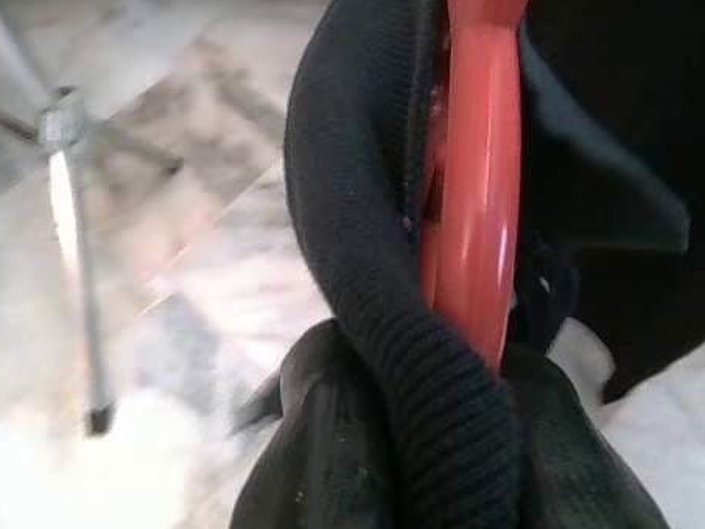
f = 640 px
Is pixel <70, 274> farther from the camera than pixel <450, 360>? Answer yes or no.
yes
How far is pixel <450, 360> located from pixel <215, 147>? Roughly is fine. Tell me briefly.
A string stretched from pixel <450, 360> to pixel <215, 147> would measure 42 in.
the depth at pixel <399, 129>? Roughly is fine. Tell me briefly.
Pixel <399, 129> is at a depth of 4 in.
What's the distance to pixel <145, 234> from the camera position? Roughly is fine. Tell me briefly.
Seen from the camera, pixel <145, 234> lies at a depth of 38 in.
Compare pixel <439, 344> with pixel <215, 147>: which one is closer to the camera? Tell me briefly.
Comparing pixel <439, 344> with pixel <215, 147>, the nearer to the camera is pixel <439, 344>.
